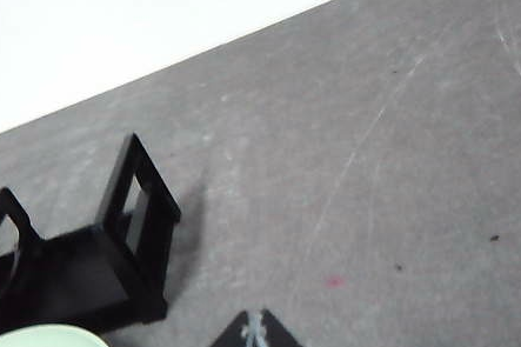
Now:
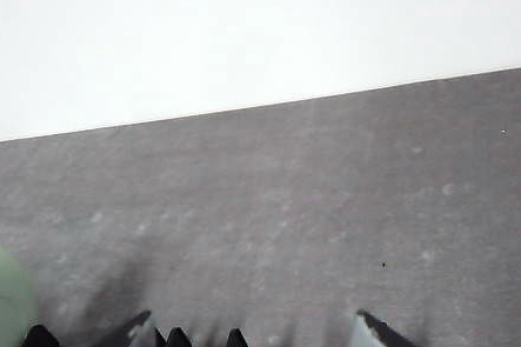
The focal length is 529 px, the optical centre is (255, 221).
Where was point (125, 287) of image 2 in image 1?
out of view
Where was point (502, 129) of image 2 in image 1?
[267, 55]
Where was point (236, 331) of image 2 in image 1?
[7, 189]
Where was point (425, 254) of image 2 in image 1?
[205, 140]
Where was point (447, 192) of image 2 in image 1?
[224, 100]
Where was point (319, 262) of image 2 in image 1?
hidden
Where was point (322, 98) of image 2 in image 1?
[129, 83]
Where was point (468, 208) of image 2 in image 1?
[240, 103]
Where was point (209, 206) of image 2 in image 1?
[22, 175]
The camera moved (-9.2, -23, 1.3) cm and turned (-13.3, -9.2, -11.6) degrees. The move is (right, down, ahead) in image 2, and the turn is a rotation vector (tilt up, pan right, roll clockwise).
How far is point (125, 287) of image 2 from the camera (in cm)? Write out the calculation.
In image 1: out of view, so can't triangulate
Estimated depth: about 57.8 cm
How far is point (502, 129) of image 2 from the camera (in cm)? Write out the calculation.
In image 1: (267, 55)
Lens distortion: small
With the camera's turn undone = (267, 55) rotated by (13.3, 9.2, 11.6) degrees = (411, -83)
Parallax in y = -83 - 129 = -212 px
Pixels from centre = -83 - 221 = -304 px
Depth = (focal length * move down - pixels from centre * move ahead) / parallax = (529 * (-23) - (-304) * 1.3) / (-212) = (-12167 - (-395.2)) / (-212) = -11771.8 / (-212) = 55.5 cm
